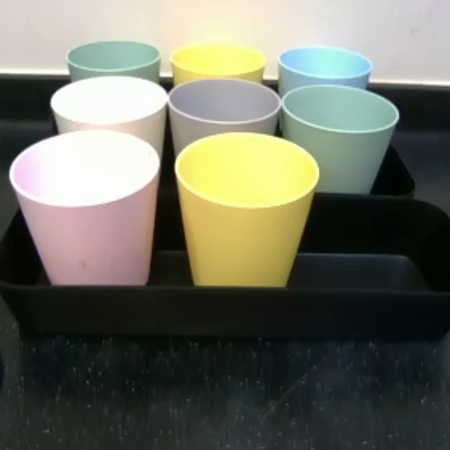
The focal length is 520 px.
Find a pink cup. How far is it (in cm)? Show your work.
Pixel: (83, 174)
Opposite edges: (84, 131), (84, 283)
Size in the image = 283 − 131 = 152 px
Physical size ≈ 8.4 cm
Depth = focal length × physical size ÷ size in the image = 520 × 8.4 ÷ 152 = 28.7 cm
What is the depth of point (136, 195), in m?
0.249
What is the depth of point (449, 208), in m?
0.399
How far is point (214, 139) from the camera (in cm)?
29.1
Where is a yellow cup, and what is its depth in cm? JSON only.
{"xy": [248, 174], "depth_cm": 30.1}
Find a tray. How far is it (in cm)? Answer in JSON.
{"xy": [361, 251], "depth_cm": 34.3}
